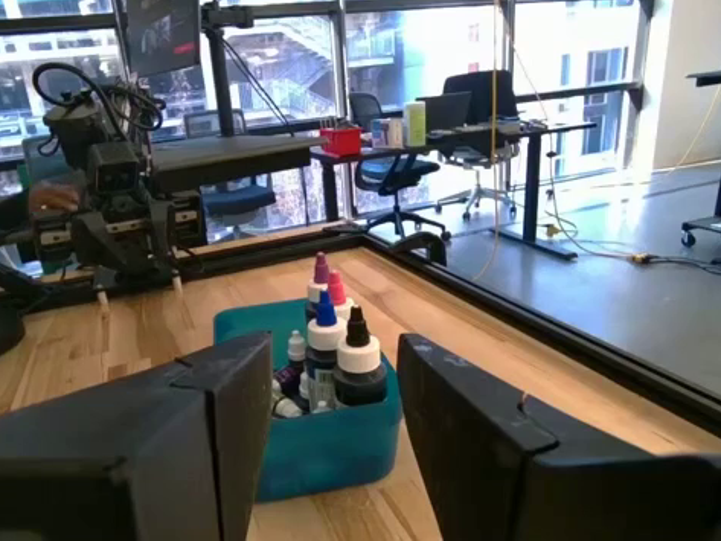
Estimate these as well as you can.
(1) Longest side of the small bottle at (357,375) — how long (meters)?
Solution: 0.061m
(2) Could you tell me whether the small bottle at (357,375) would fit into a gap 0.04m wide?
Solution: yes
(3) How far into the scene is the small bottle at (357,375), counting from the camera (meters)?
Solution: 0.312m
